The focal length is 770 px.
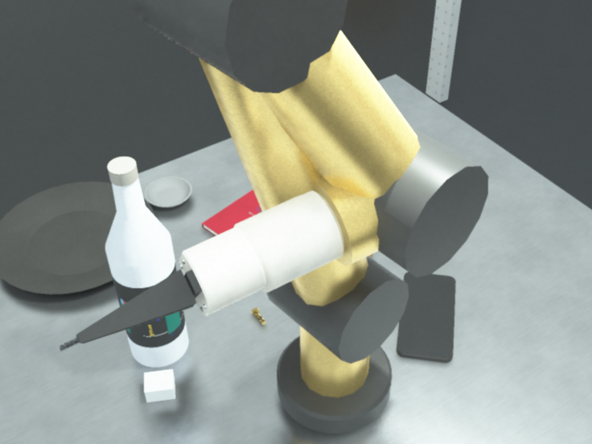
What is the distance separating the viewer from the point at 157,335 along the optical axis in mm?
957

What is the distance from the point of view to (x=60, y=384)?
98.2 centimetres

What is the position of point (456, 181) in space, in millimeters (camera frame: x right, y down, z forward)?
(129, -33, 621)

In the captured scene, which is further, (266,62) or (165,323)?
(165,323)

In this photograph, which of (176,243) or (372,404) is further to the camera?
(176,243)

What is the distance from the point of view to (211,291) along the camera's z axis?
1.928 feet

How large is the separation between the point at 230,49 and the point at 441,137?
0.928 meters

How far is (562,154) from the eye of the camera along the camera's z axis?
8.646 feet

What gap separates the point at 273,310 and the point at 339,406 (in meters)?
0.202

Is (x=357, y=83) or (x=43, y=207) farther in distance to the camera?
(x=43, y=207)

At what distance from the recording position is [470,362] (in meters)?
0.996

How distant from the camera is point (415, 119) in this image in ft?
4.600

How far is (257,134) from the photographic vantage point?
0.596m

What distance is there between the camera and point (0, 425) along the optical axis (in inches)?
36.95

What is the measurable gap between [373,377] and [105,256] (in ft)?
1.480

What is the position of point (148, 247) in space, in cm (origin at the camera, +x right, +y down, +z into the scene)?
(-16.7, 2.9, 87.2)

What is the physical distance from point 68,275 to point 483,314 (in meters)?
0.591
